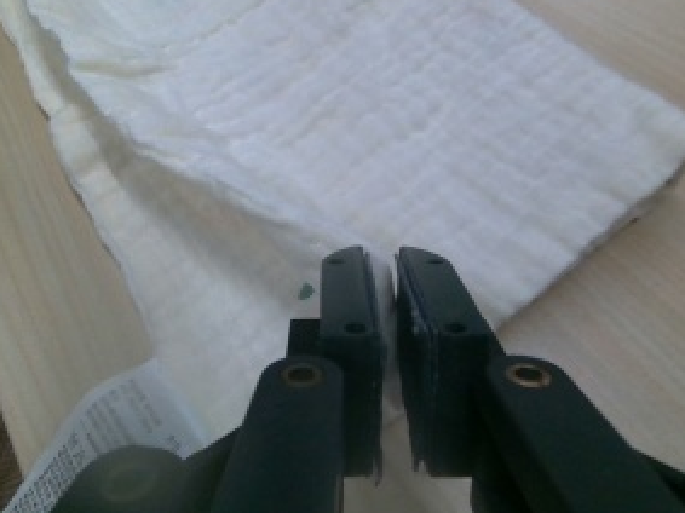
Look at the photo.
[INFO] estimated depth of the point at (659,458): 113 mm
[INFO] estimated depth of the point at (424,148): 146 mm
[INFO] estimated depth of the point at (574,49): 157 mm
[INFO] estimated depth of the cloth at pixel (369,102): 161 mm
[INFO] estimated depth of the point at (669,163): 134 mm
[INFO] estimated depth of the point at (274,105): 165 mm
